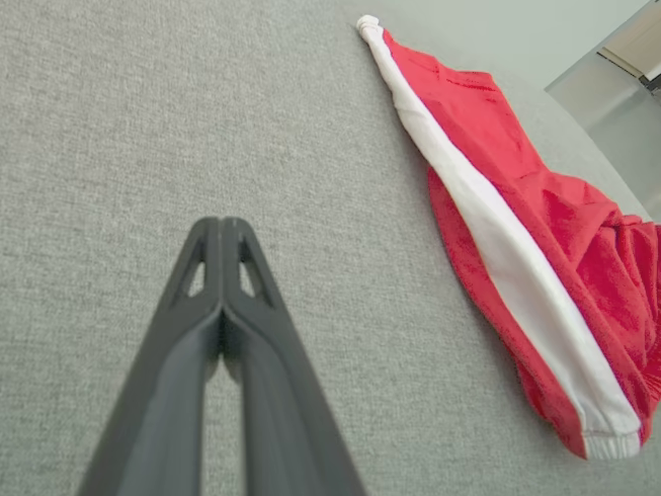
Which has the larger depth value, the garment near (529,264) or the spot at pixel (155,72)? the garment near (529,264)
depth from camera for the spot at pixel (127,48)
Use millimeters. 205 mm
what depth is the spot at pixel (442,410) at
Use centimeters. 23.4 cm
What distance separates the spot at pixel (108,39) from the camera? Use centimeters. 20.0 cm
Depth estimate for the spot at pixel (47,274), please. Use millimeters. 141 mm
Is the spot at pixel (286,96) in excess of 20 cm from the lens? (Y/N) Y
